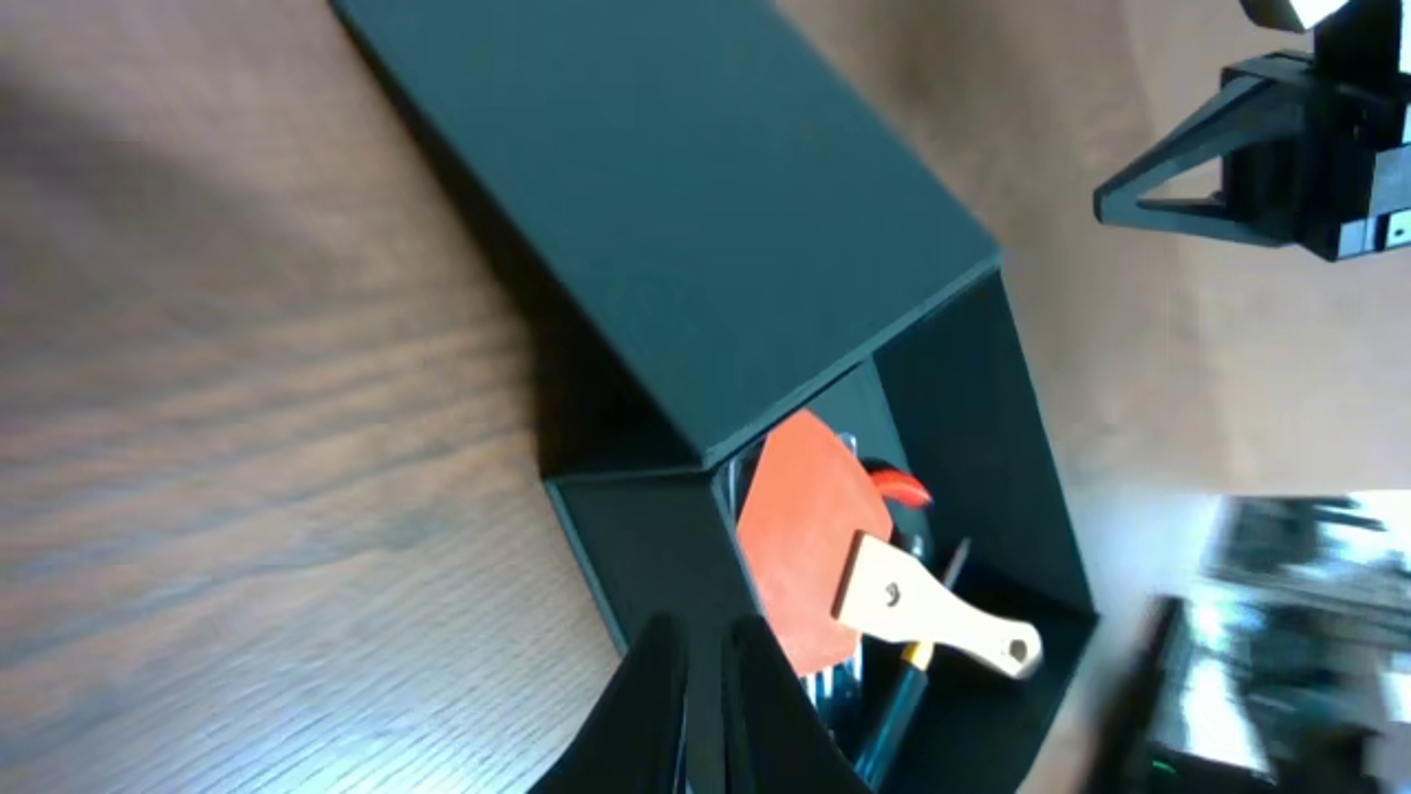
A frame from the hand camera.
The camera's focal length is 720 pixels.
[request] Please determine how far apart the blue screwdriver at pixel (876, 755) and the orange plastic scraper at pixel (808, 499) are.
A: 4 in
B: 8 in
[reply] A
